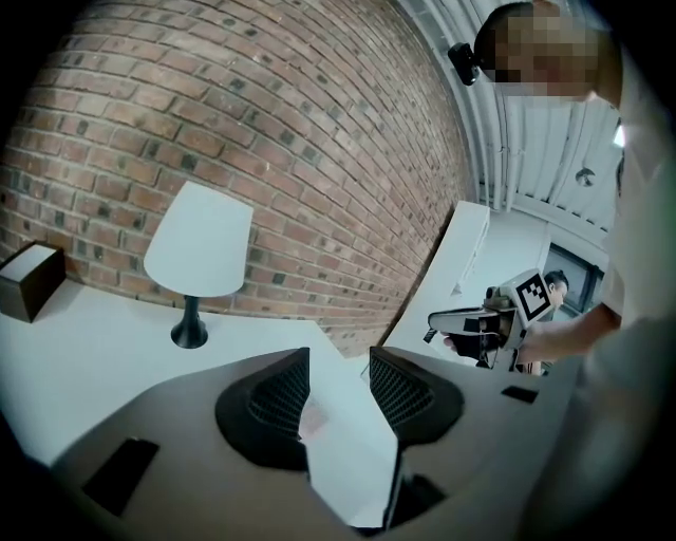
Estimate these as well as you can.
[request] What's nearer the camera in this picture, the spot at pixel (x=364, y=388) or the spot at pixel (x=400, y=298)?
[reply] The spot at pixel (x=364, y=388).
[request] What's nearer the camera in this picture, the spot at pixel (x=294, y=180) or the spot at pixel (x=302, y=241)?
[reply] The spot at pixel (x=294, y=180).
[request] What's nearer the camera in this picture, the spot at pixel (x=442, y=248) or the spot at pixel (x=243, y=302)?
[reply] The spot at pixel (x=243, y=302).
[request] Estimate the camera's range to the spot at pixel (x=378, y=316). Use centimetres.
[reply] About 111.6 cm.
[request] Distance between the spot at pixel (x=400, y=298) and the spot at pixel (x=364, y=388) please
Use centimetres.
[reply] About 89.5 cm.
